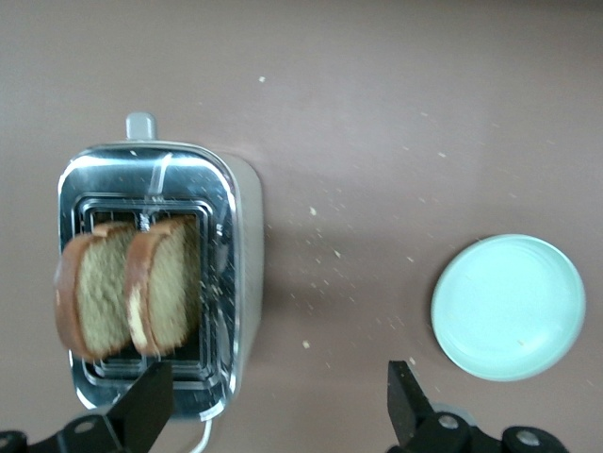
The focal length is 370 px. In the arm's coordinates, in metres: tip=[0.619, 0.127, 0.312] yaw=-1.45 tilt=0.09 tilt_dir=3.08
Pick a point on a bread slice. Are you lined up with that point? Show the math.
Bread slice: at (92, 329)
Going straight down, the gripper lands at: (300, 235)
Offset right in the image ≈ -0.154 m
Offset up in the image ≈ -0.031 m
Image right, in the arm's axes = (cos(yaw), sin(yaw)) = (cos(-1.45), sin(-1.45)) = (0.121, -0.993)
Image up, in the arm's axes = (-sin(yaw), cos(yaw)) = (0.993, 0.121)
Move = offset right · image right + offset up · image up = -0.154 · (0.121, -0.993) + (-0.031) · (0.993, 0.121) = (-0.049, 0.149) m
Goal = tip + move = (0.619, 0.127) + (-0.049, 0.149) = (0.570, 0.276) m
Distance to move = √((-0.049)² + 0.149²) = 0.157 m
Lined up (within 0.02 m)? 0.157 ≥ 0.02, so no
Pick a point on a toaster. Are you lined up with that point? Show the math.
Toaster: at (141, 179)
Going straight down, the gripper lands at: (300, 235)
Offset right in the image ≈ -0.122 m
Offset up in the image ≈ 0.081 m
Image right, in the arm's axes = (cos(yaw), sin(yaw)) = (cos(-1.45), sin(-1.45)) = (0.121, -0.993)
Image up, in the arm's axes = (-sin(yaw), cos(yaw)) = (0.993, 0.121)
Move = offset right · image right + offset up · image up = -0.122 · (0.121, -0.993) + 0.081 · (0.993, 0.121) = (0.066, 0.131) m
Goal = tip + move = (0.619, 0.127) + (0.066, 0.131) = (0.685, 0.258) m
Distance to move = √(0.066² + 0.131²) = 0.147 m
Lined up (within 0.02 m)? 0.147 ≥ 0.02, so no
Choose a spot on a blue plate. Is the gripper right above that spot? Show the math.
Blue plate: at (510, 302)
Going straight down, the gripper lands at: (300, 235)
Offset right in the image ≈ 0.283 m
Offset up in the image ≈ -0.095 m
Image right, in the arm's axes = (cos(yaw), sin(yaw)) = (cos(-1.45), sin(-1.45)) = (0.121, -0.993)
Image up, in the arm's axes = (-sin(yaw), cos(yaw)) = (0.993, 0.121)
Move = offset right · image right + offset up · image up = 0.283 · (0.121, -0.993) + (-0.095) · (0.993, 0.121) = (-0.060, -0.293) m
Goal = tip + move = (0.619, 0.127) + (-0.060, -0.293) = (0.559, -0.166) m
Distance to move = √((-0.060)² + (-0.293)²) = 0.299 m
Lined up (within 0.02 m)? 0.299 ≥ 0.02, so no
